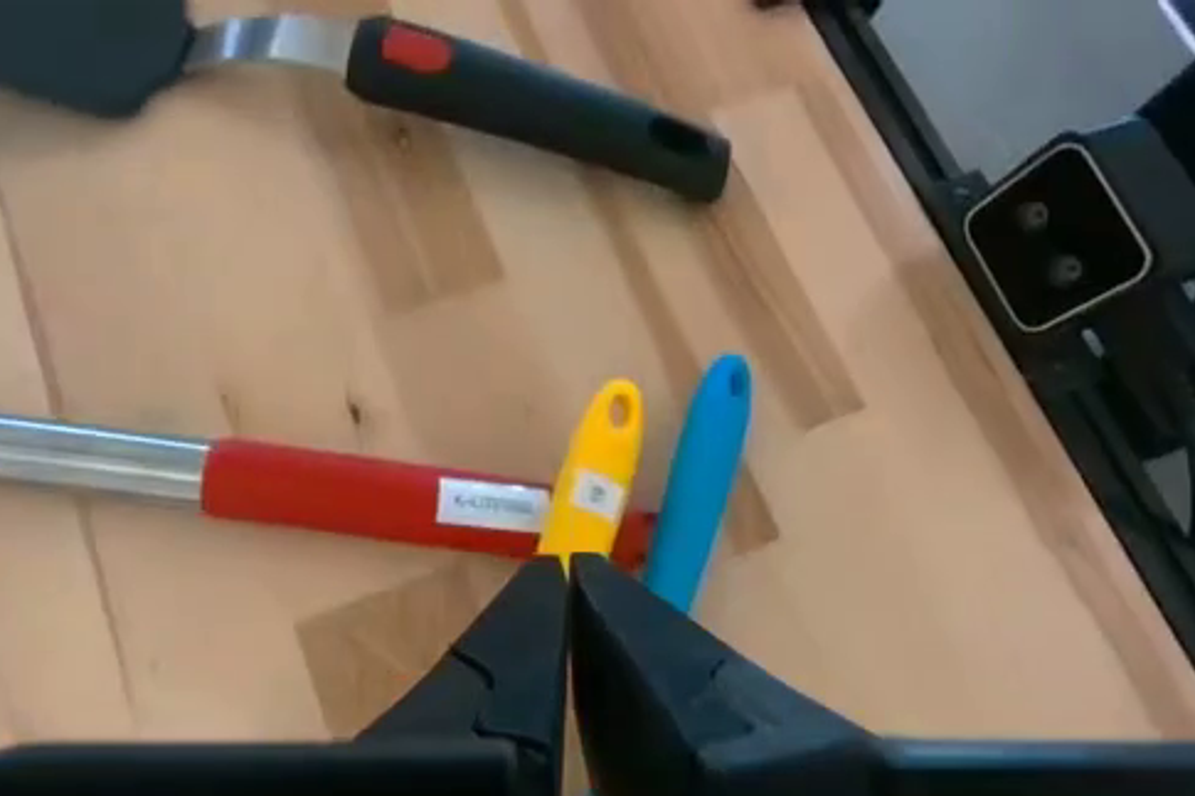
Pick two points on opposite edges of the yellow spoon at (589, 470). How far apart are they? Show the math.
Real size: about 1.8 cm
Endpoints: (564, 463), (632, 484)
Size in the image = sqrt((632 - 564)^2 + (484 - 463)^2) = 71 px
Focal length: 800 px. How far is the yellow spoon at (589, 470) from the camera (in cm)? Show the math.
Depth = focal length * real size / size in the image = 800 * 1.8 / 71 = 20.3 cm
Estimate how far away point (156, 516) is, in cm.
21.1
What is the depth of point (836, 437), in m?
0.236
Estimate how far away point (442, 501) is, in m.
0.202
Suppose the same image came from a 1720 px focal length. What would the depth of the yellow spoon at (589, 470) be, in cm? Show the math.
Depth = focal length * real size / size in the image = 1720 * 1.8 / 71 = 43.6 cm
